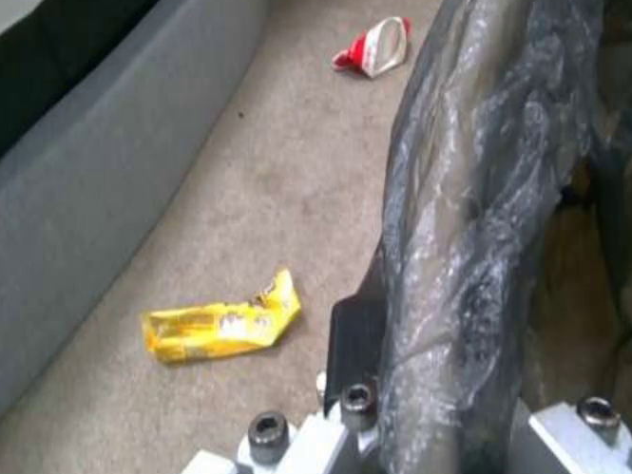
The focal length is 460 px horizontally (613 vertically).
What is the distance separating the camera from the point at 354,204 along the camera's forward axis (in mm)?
720

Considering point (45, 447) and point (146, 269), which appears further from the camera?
point (146, 269)

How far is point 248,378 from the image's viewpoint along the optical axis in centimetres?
58.3

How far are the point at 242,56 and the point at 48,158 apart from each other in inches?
19.09

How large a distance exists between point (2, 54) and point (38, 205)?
12.7 cm

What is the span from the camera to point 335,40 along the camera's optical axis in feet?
3.442

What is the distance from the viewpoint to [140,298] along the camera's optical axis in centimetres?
67.6

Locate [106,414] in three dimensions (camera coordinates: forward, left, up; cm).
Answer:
(57.8, 25.1, -16.2)

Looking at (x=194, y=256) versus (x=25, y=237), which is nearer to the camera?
(x=25, y=237)

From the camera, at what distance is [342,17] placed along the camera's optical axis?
1111 millimetres

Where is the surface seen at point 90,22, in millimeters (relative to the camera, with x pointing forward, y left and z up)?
(657, 296, 212)

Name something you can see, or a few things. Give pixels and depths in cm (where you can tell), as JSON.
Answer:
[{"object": "red-and-white cup", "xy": [377, 48], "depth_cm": 92.5}, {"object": "crinkled liner", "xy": [477, 212]}, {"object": "yellow wrapper", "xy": [223, 327], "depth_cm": 60.7}]

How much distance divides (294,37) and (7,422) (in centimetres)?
77.8

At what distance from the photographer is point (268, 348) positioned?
60.3 centimetres

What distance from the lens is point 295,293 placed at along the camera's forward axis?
0.612 meters

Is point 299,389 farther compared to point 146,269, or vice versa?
point 146,269

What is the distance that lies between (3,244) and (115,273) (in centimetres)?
16.7

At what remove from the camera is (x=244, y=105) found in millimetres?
935
